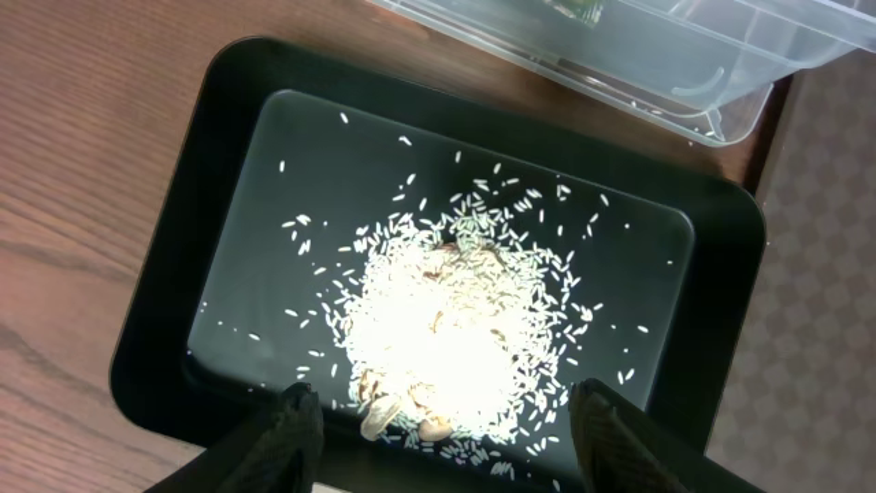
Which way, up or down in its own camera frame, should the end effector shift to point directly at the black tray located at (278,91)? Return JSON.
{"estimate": "up"}
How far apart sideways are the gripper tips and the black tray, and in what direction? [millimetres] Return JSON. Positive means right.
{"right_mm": -87}
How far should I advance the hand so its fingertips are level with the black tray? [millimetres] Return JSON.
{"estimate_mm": 179}
